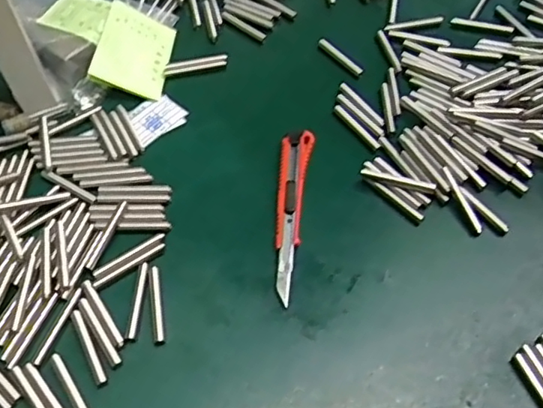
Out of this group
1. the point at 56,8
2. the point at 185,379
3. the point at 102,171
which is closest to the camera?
the point at 185,379

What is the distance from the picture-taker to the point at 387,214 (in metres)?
0.456

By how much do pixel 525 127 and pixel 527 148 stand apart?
0.023 meters

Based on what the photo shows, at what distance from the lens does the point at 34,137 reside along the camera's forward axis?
1.642ft

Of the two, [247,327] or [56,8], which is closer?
[247,327]

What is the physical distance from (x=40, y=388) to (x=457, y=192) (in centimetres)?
33.0

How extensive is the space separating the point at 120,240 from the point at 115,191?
0.044m

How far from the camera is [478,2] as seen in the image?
588mm

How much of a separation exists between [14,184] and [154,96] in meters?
0.143

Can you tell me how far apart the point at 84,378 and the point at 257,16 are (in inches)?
15.14

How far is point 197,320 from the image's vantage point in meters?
0.409

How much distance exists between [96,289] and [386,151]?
0.254 metres

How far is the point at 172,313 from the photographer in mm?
410

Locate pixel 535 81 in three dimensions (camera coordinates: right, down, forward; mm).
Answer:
(230, -107, 504)

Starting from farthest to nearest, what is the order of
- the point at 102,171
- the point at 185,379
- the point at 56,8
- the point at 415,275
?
the point at 56,8 → the point at 102,171 → the point at 415,275 → the point at 185,379

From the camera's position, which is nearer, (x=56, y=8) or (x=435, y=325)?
(x=435, y=325)

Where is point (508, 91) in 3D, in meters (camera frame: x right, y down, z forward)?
(0.205, -0.097, 0.500)

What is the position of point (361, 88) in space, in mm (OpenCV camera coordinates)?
(84, -107, 537)

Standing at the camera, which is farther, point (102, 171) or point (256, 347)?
point (102, 171)

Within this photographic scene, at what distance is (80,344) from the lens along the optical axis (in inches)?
15.59

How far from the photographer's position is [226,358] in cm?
39.2

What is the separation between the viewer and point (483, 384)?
0.378 metres

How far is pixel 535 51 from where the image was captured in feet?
1.768
